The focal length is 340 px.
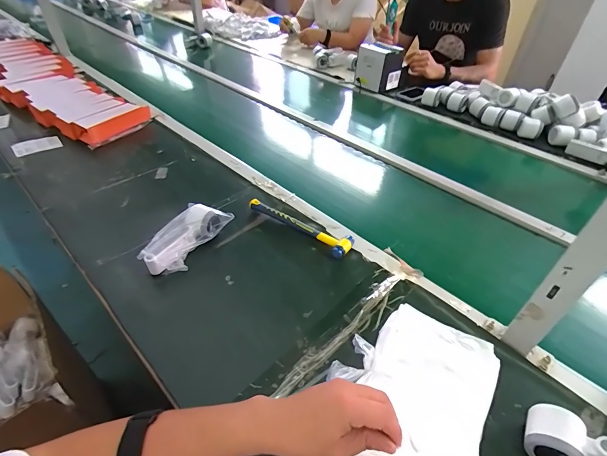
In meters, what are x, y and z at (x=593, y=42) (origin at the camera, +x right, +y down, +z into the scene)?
(1.564, -0.998, 1.853)

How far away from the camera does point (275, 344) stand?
0.530 meters

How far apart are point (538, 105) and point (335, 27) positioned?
1.169 meters

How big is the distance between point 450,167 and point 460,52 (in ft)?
2.124

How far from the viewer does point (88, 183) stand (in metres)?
0.809

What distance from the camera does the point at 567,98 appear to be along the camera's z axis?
100.2 cm

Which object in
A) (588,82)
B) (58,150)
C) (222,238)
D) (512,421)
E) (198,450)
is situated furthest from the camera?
(588,82)

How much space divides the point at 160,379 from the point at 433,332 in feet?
1.272

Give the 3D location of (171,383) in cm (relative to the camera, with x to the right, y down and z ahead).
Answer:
(-18.5, 21.8, 48.1)

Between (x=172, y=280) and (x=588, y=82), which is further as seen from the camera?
(x=588, y=82)

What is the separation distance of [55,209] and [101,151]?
0.797 ft

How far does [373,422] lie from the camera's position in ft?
1.015

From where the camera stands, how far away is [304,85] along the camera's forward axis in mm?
2455

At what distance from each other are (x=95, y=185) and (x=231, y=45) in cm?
138.1

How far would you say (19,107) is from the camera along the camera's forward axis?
3.620 ft

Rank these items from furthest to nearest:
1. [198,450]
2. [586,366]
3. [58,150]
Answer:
[58,150], [586,366], [198,450]

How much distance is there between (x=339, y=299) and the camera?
59.5cm

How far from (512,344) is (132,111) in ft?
3.559

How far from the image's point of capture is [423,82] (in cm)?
136.5

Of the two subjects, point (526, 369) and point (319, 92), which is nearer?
point (526, 369)

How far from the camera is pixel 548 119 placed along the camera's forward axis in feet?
3.425

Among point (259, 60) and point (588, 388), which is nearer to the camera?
point (588, 388)

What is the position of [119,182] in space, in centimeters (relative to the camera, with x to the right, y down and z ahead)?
(-44.5, -11.1, 83.0)
